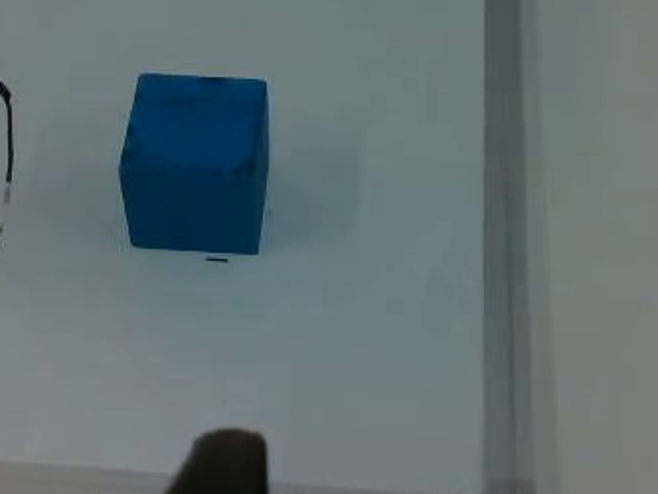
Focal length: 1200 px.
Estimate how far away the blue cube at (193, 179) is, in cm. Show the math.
Actual span ≈ 6.8 cm
Edges: (189, 250), (199, 75)
Span in pixels = √((199 − 189)² + (250 − 75)²) = 175 px
Depth = focal length × actual span / span in pixels = 1200 × 6.8 / 175 = 46.6 cm
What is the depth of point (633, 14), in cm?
55.6
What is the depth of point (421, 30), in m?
0.544
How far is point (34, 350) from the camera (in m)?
0.441
